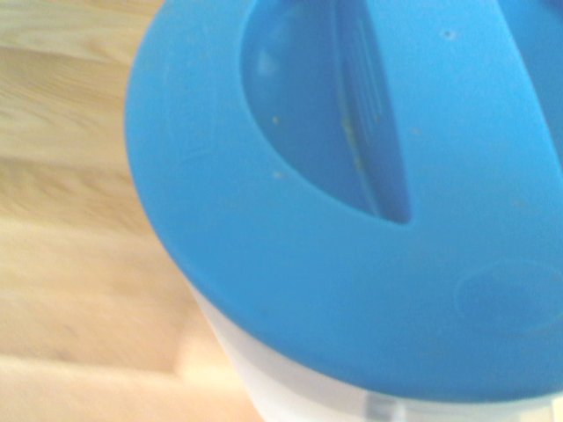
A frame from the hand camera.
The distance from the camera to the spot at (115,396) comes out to sixteen inches.
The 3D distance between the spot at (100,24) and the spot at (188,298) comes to eleven inches.
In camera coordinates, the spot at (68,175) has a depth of eighteen inches.
